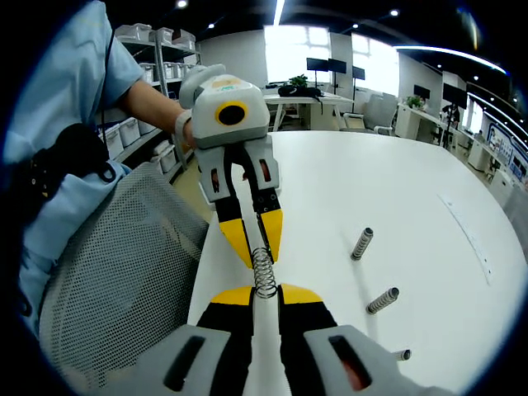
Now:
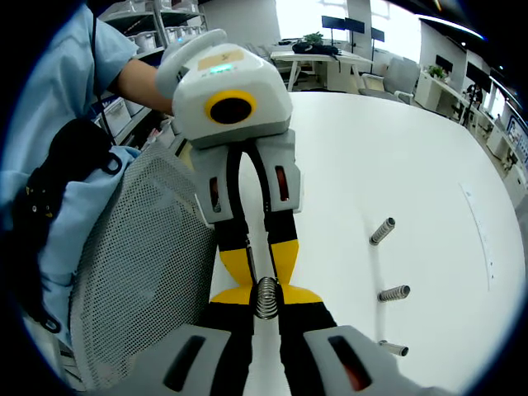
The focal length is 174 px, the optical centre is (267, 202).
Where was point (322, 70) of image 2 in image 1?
[305, 113]
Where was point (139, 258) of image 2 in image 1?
[121, 267]
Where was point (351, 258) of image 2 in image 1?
[333, 274]
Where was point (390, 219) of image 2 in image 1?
[368, 229]
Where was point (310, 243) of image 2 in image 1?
[290, 262]
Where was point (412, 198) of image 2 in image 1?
[392, 215]
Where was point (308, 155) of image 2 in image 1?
[288, 185]
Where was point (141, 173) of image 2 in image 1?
[132, 187]
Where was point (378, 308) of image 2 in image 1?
[368, 321]
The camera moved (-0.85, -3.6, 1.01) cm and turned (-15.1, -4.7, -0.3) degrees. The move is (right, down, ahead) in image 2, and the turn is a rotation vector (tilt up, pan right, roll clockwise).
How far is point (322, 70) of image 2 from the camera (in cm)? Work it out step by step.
In image 1: (305, 113)
Lens distortion: too large to triangulate
Depth ≈ 211.4 cm
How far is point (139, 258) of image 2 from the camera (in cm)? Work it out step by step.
In image 1: (121, 267)
Lens distortion: too large to triangulate
Depth ≈ 17.7 cm
